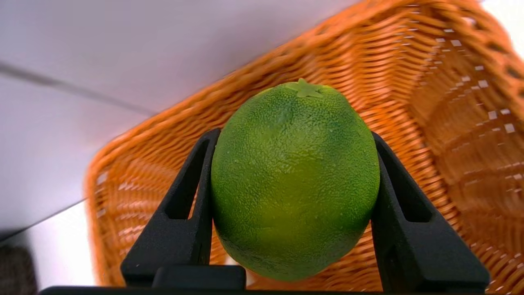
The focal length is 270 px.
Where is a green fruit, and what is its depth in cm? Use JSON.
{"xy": [295, 173], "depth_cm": 8.1}
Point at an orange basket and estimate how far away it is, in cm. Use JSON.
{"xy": [419, 60], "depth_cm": 16.8}
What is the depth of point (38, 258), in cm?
36.4
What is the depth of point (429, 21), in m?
0.15
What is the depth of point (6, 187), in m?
0.24
